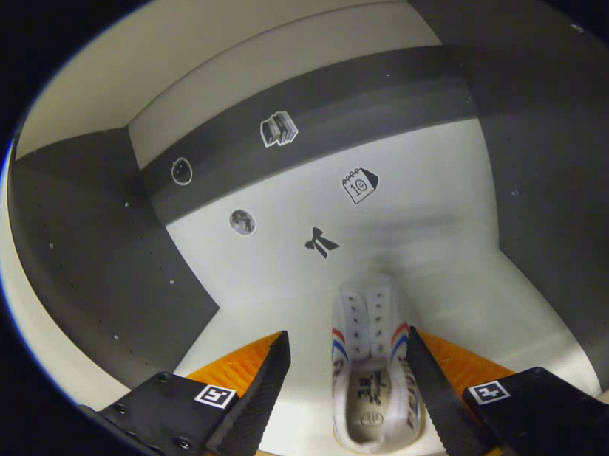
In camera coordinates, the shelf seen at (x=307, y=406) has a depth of 16.1 centimetres.
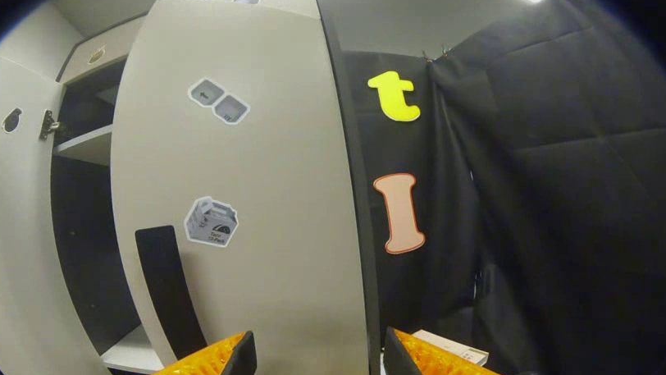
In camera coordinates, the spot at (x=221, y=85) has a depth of 26.8 centimetres.
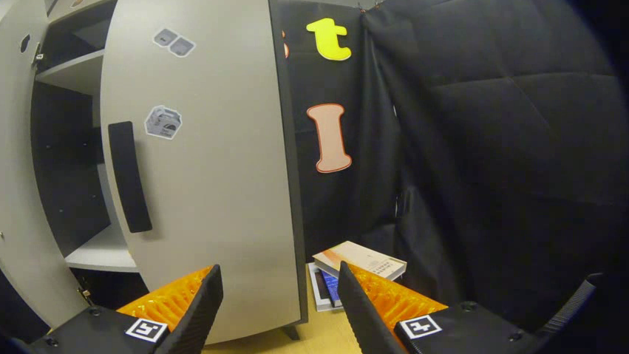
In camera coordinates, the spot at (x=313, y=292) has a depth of 66.3 centimetres.
